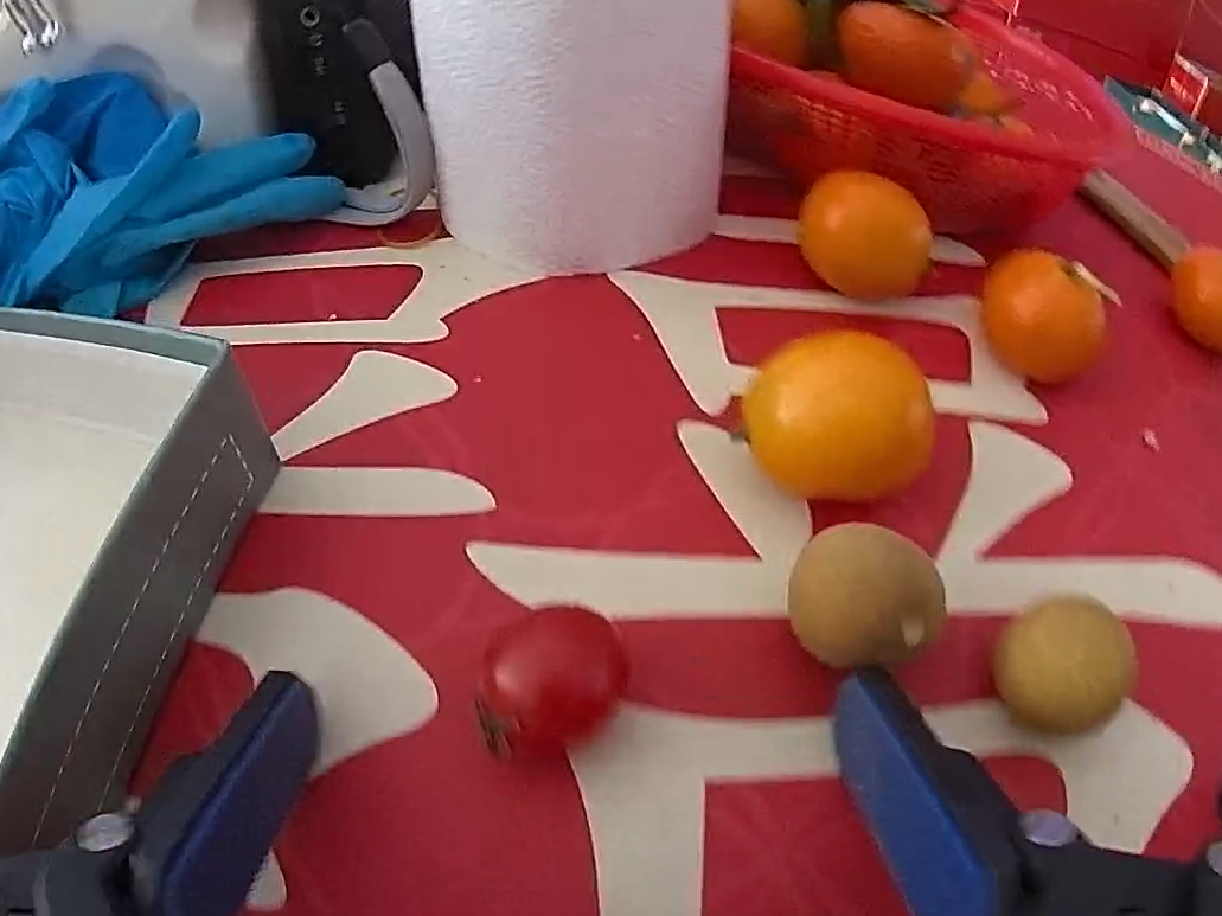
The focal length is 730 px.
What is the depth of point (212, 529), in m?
0.127
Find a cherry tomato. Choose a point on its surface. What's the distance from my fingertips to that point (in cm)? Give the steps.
Where the fingertips would meet: pixel (572, 672), depth ≈ 13.1 cm
Cherry tomato: pixel (551, 678), depth ≈ 10.4 cm
Ahead = object depth - fingertip depth = 10.4 - 13.1 = -2.7 cm
Right of the fingertips ≈ -0.3 cm
Down from the fingertips ≈ -0.6 cm
Total distance = √(ahead² + right² + down²) = √((-2.7)² + (-0.3)² + (-0.6)²) = 2.8 cm
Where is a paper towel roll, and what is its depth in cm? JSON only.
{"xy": [569, 68], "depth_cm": 14.1}
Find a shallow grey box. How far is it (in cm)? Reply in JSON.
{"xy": [154, 577], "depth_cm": 11.0}
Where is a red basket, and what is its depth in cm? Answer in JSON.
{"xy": [948, 151], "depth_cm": 15.7}
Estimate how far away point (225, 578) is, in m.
0.134
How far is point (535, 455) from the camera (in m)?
0.151
